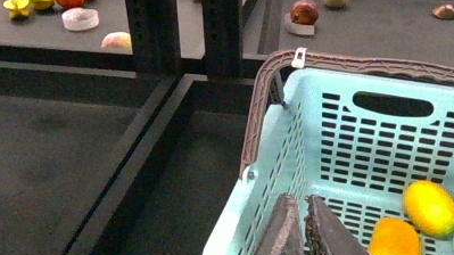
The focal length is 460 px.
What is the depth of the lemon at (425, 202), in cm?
57.7
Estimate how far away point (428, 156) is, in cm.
63.2
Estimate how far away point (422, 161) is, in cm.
64.0
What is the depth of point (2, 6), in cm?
149.8
